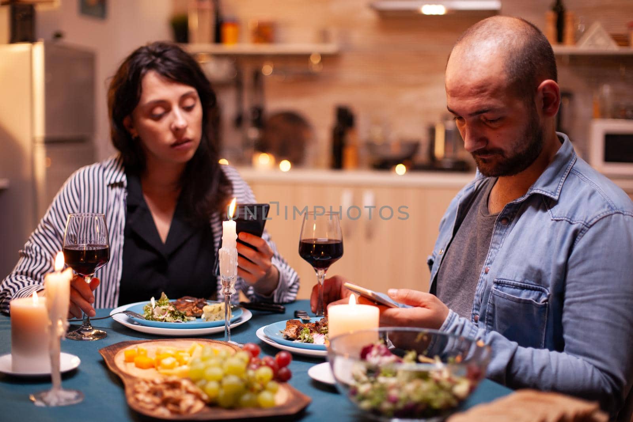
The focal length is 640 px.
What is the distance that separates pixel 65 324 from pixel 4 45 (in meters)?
2.84

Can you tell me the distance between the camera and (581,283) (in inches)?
49.4

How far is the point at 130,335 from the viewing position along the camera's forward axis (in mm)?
1430

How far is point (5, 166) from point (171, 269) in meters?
1.80

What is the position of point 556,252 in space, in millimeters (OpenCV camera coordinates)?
(491, 86, 1320)

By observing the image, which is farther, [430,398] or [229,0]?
[229,0]

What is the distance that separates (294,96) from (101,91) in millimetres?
1322

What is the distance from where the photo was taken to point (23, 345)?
1.12 meters

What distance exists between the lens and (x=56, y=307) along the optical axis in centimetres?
100

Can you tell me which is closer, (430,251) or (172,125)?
(172,125)

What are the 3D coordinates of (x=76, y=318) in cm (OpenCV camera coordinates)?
(-58, 26, 157)

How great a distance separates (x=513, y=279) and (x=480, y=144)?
309mm

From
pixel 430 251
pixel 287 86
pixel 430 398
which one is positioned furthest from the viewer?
pixel 287 86

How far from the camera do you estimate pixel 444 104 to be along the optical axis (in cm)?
439

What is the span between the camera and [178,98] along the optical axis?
6.94ft

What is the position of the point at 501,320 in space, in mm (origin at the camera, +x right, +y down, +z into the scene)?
(406, 242, 1417)

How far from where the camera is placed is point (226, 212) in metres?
2.14

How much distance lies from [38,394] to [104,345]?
0.96 ft

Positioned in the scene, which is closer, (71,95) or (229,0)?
(71,95)

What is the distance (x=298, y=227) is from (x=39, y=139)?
1.56m

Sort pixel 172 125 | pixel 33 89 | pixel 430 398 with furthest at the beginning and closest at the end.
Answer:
1. pixel 33 89
2. pixel 172 125
3. pixel 430 398

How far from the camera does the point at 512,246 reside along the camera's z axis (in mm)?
1433

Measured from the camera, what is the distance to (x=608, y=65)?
4.14 metres
